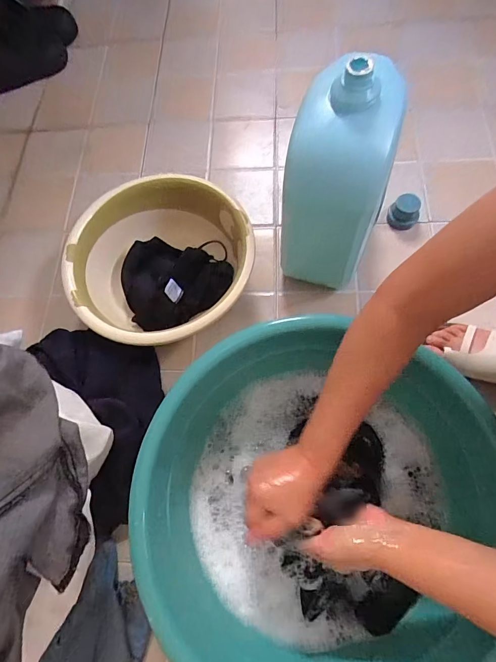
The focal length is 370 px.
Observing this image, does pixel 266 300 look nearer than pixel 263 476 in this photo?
No

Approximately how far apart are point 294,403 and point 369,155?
35.4 centimetres

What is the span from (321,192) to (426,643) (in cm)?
53.8

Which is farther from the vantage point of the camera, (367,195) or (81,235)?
(81,235)

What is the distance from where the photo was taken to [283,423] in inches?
21.64

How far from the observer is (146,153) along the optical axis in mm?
788

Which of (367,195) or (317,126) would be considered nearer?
(317,126)

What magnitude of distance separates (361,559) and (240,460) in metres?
0.21

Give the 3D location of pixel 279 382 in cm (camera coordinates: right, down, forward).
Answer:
(4.9, 8.0, 57.5)

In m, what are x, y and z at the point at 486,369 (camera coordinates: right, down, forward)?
(0.373, 0.060, 0.576)

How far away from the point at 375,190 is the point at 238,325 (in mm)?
323

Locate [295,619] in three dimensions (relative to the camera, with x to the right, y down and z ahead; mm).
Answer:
(59, 359, 458)

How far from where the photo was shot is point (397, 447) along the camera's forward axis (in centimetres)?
53.1

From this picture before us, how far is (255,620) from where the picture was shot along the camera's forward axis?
45.5cm

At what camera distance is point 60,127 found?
38.71 inches

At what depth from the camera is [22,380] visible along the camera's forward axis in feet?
1.17

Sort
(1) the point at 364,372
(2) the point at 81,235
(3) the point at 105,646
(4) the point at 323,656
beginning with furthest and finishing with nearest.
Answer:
1. (2) the point at 81,235
2. (3) the point at 105,646
3. (4) the point at 323,656
4. (1) the point at 364,372

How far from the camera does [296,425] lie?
0.55 metres

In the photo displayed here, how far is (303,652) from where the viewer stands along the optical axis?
0.43m

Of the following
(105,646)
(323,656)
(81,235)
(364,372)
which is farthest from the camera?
(81,235)

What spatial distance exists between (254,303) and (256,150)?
0.38 meters

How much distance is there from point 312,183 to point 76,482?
0.45 metres

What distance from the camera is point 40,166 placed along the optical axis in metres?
0.88
